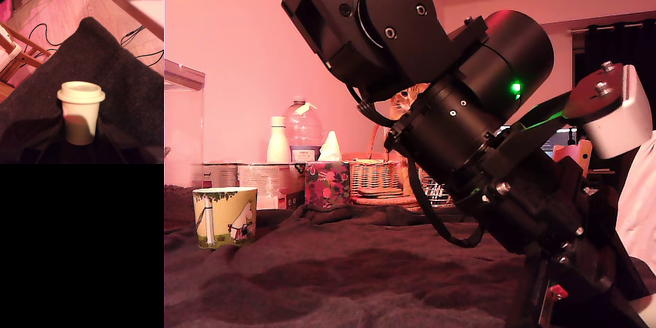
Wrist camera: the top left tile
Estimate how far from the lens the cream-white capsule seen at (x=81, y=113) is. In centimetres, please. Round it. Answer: About 10 centimetres
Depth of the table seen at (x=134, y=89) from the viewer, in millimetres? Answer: About 115 millimetres
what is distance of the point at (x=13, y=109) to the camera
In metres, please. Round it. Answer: About 0.17 metres
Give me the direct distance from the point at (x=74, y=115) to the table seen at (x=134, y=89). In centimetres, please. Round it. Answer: About 5 centimetres
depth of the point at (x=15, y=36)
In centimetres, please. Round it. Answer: About 88 centimetres
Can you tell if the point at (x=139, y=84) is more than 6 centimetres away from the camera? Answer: Yes
